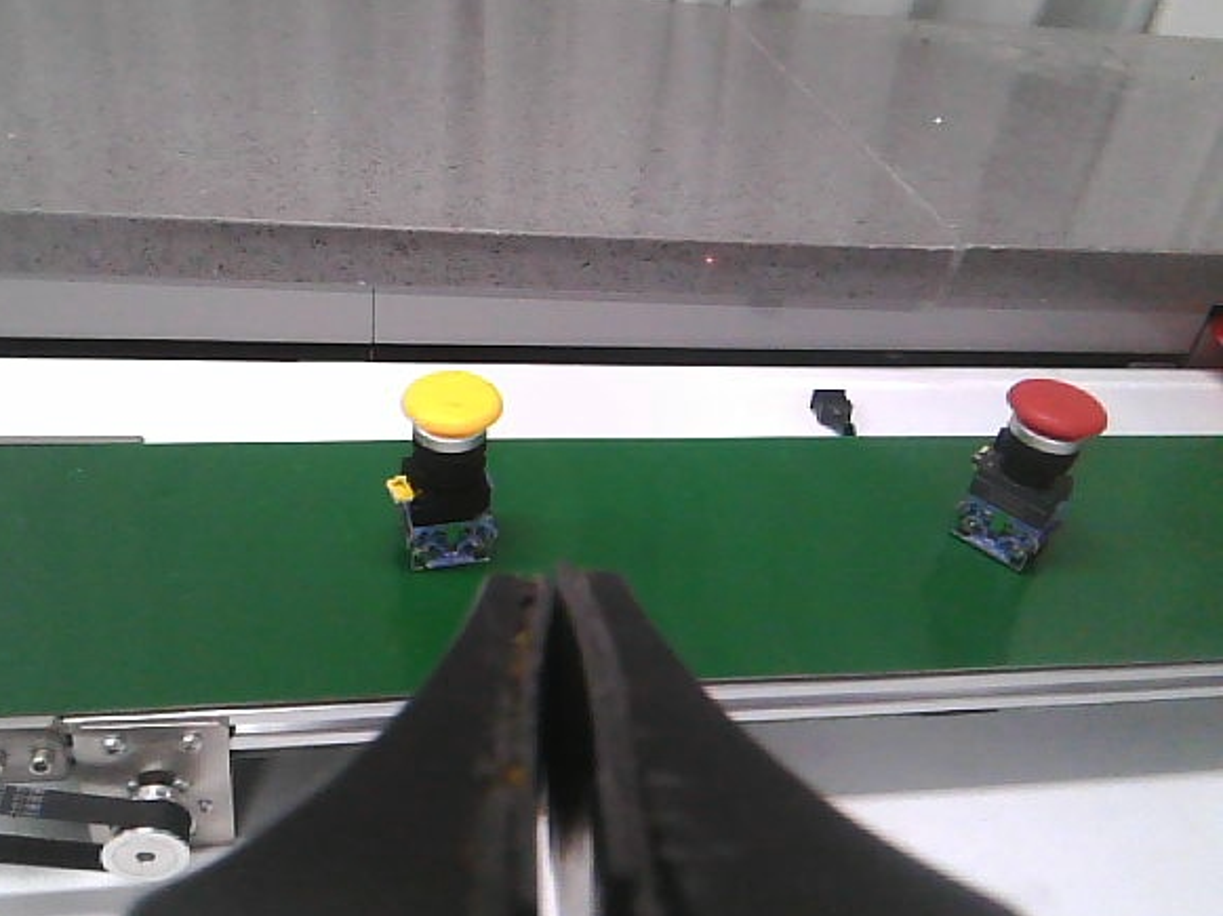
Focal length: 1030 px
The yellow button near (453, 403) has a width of 3.7 centimeters.
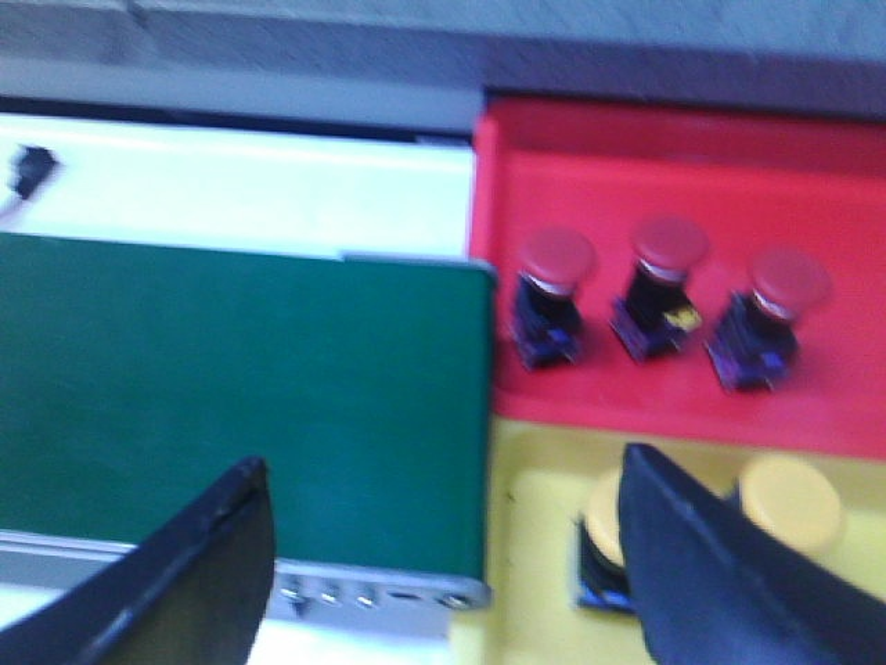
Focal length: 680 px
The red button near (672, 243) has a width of 3.5 centimeters.
